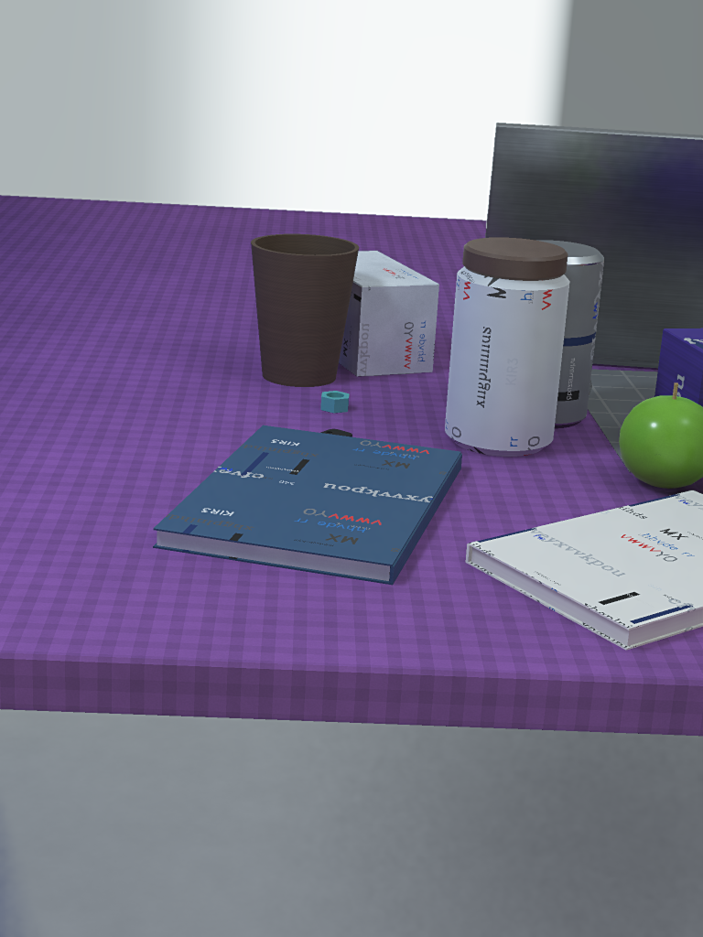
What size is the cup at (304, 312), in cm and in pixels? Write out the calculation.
Actual size ≈ 12.1 cm
Edge pixels: (304, 234), (304, 386)
Size in pixels = 386 − 234 = 152 px
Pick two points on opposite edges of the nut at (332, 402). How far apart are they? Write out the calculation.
Actual size ≈ 1.9 cm
Edge pixels: (321, 402), (348, 402)
Size in pixels = 348 − 321 = 27 px
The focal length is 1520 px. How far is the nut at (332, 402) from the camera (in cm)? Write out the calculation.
Distance = focal length × actual size ÷ size in pixels = 1520 × 1.9 ÷ 27 = 107.0 cm
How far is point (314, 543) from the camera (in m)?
0.81
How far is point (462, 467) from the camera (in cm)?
97.7
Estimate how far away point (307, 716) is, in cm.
71.1
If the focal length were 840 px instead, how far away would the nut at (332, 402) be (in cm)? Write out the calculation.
Distance = focal length × actual size ÷ size in pixels = 840 × 1.9 ÷ 27 = 59.1 cm
